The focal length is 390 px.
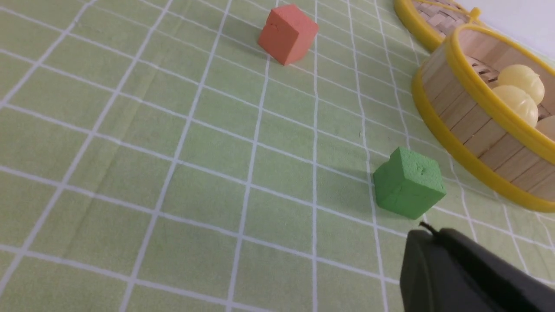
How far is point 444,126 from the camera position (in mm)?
383

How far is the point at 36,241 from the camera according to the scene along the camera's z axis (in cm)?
17.3

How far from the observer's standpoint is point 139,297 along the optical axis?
0.176 meters

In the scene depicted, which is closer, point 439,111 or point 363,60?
point 439,111

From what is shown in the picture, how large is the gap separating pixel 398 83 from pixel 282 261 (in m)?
0.284

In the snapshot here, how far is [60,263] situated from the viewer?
172 millimetres

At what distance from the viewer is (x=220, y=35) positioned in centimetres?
34.2

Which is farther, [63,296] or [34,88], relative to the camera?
[34,88]

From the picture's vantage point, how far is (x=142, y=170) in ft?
0.720

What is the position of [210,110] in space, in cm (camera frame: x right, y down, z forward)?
(-4.9, -3.5, 27.5)

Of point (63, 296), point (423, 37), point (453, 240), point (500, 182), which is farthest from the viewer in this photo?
point (423, 37)

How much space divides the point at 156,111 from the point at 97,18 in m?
0.095

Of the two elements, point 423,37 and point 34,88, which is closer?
point 34,88

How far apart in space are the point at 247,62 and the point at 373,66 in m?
0.164

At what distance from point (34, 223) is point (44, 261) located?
1.9 cm

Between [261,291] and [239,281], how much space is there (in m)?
0.013

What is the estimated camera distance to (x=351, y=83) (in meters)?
0.387

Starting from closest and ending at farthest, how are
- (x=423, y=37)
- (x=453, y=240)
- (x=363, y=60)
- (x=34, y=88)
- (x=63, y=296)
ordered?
(x=453, y=240) → (x=63, y=296) → (x=34, y=88) → (x=363, y=60) → (x=423, y=37)

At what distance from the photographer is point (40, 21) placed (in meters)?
0.260

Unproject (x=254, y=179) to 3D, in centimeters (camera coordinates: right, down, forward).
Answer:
(-1.6, 1.2, 25.1)

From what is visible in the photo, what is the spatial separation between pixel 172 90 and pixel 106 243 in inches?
4.83

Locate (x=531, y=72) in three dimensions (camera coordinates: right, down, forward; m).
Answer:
(0.292, -0.103, 0.455)

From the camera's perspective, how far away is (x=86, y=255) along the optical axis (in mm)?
178
